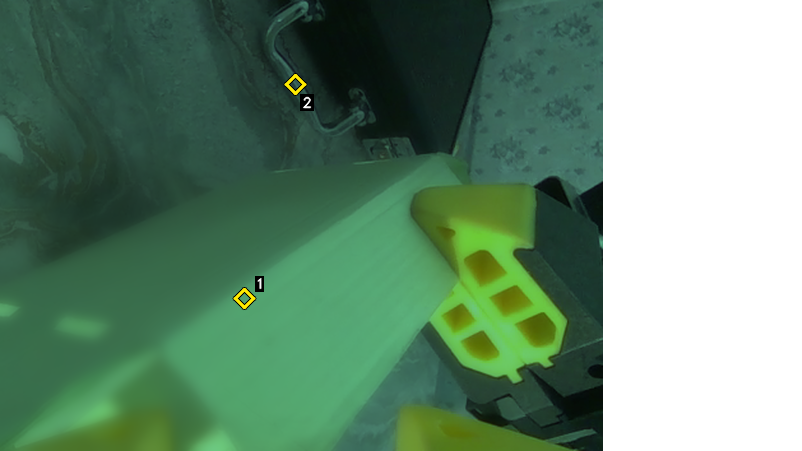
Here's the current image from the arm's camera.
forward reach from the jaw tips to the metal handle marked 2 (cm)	28.3
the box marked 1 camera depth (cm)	11.2
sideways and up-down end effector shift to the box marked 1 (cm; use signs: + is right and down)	(-0.8, -1.3)
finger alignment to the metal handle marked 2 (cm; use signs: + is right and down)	(1.0, -2.5)
